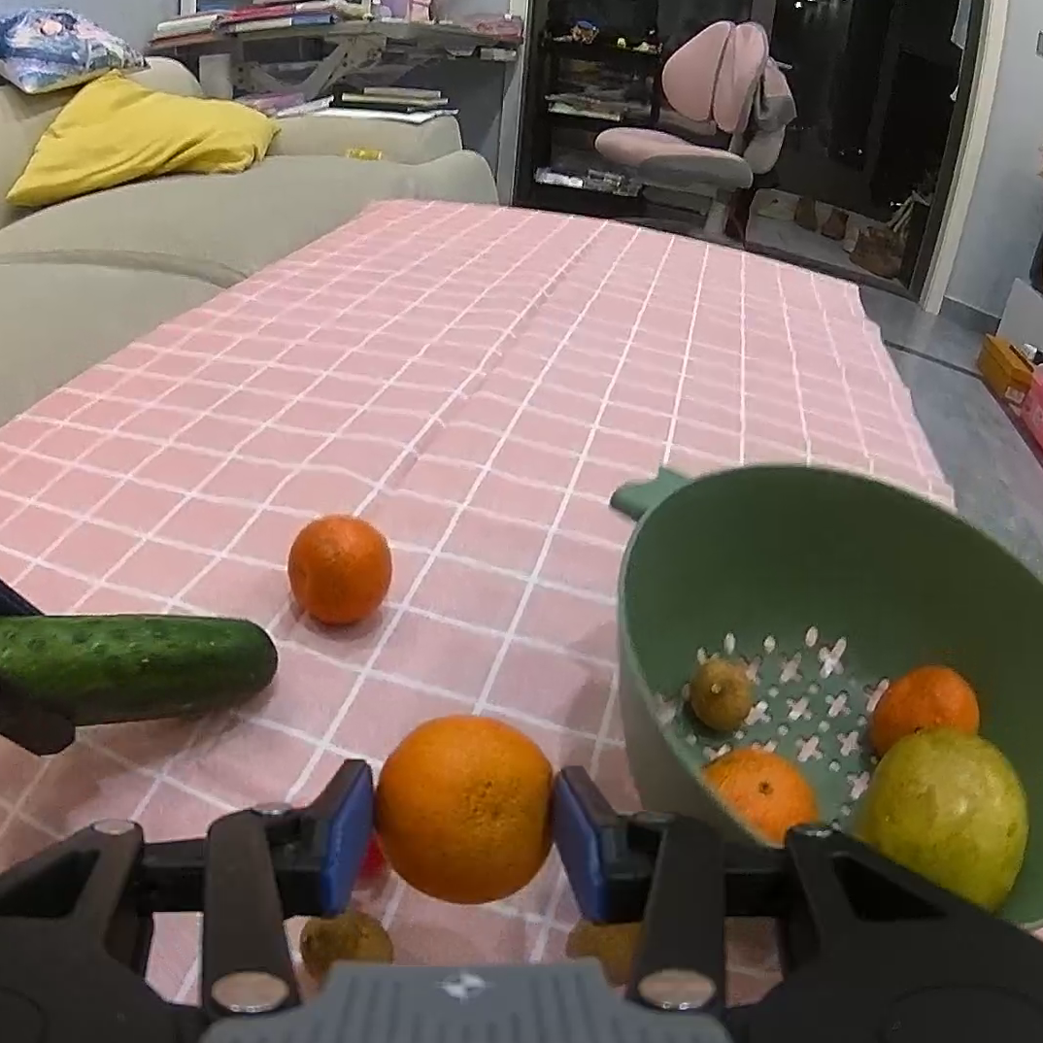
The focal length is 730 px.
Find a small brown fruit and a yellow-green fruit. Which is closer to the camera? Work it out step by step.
Small brown fruit: pixel (719, 694), depth ≈ 25.4 cm
Yellow-green fruit: pixel (947, 814), depth ≈ 17.3 cm
Comparison: 17.3 < 25.4
Answer: yellow-green fruit
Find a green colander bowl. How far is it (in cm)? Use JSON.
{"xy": [671, 625], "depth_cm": 26.2}
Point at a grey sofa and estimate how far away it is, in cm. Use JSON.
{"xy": [88, 238], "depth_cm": 74.2}
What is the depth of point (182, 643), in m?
0.224
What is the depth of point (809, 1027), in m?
0.049
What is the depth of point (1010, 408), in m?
1.595
